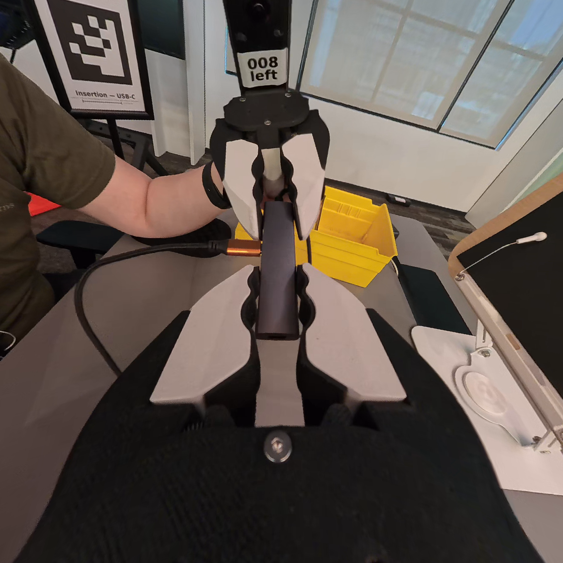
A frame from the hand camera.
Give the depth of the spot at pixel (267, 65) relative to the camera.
0.19 meters.
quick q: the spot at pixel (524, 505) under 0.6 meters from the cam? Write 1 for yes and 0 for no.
1
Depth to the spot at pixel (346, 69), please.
2.24 meters.
